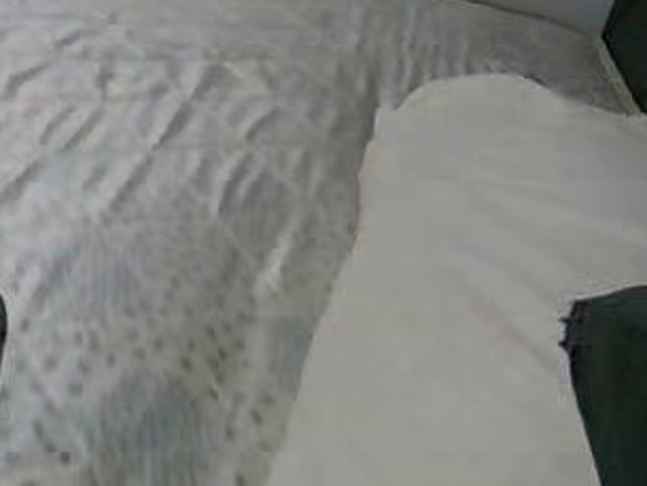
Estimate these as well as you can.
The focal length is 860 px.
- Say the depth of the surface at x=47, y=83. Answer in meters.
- ~0.762 meters
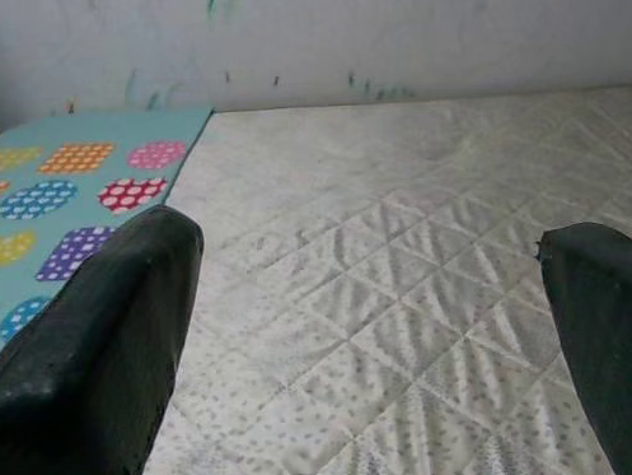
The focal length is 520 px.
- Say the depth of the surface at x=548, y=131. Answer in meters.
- ~1.059 meters
